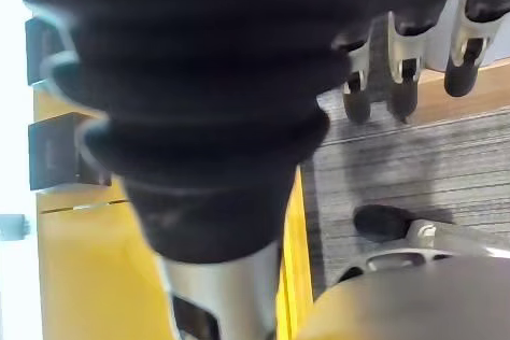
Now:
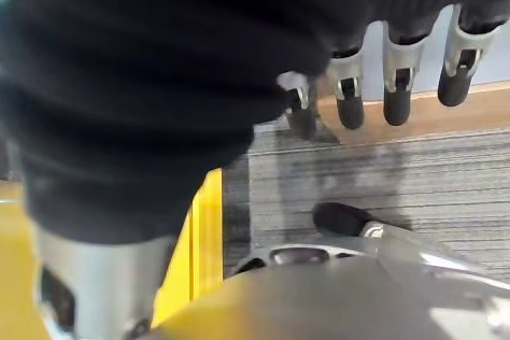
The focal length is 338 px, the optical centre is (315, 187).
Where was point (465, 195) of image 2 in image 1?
out of view
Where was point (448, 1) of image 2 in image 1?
on the gripper
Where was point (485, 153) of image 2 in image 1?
out of view
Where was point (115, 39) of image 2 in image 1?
on the gripper
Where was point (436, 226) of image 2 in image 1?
out of view
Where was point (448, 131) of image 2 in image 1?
out of view
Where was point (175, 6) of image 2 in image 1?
on the gripper
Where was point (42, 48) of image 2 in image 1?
on the gripper
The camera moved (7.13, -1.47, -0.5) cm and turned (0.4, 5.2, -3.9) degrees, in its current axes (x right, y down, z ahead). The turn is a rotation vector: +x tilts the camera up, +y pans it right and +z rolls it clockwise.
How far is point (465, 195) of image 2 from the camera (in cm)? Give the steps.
In image 1: out of view, so can't triangulate
Depth ~ 58.0 cm
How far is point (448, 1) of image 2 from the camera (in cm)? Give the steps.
In image 1: it moves with the camera, so can't triangulate
Depth ~ 9.6 cm
